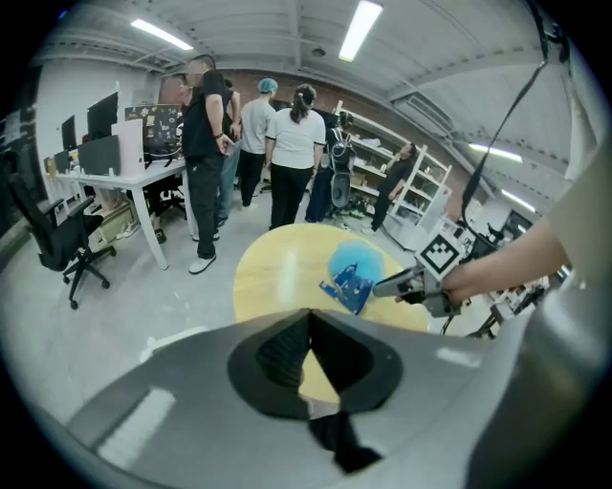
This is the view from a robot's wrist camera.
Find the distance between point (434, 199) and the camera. I'd estimate 294.6 cm.
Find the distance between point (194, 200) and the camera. I'd estimate 84.0 cm.
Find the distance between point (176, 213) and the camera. I'd estimate 145.6 cm.
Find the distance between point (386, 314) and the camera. I'd estimate 33.4 cm.
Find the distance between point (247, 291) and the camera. I'd estimate 29.9 cm.
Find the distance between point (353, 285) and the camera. I'd estimate 33.6 cm.
